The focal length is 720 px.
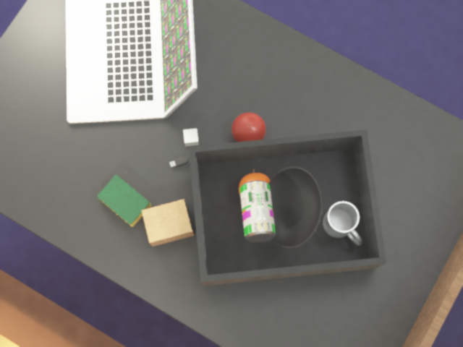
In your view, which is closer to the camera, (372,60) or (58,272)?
(58,272)

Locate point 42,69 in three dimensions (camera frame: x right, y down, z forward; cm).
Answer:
(-46.5, -25.7, 178.1)

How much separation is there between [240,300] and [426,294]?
0.426 meters

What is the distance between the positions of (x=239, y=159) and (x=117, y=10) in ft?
1.598

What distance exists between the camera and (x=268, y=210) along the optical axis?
5.088 feet

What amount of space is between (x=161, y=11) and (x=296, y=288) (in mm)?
746

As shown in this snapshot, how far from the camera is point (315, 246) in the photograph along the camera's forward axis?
167.9 cm

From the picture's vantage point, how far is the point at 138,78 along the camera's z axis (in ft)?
5.777

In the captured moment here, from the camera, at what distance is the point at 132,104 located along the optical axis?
1.747m

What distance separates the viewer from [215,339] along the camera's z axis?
1.637 metres

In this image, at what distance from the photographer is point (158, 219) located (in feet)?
5.351

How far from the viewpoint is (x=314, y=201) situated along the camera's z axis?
5.131 feet

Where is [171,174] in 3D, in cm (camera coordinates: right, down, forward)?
(-14.2, 0.3, 172.1)

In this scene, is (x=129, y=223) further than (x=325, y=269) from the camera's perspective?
Yes

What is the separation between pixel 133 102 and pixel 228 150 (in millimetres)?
287

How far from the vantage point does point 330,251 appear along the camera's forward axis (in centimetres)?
167.7
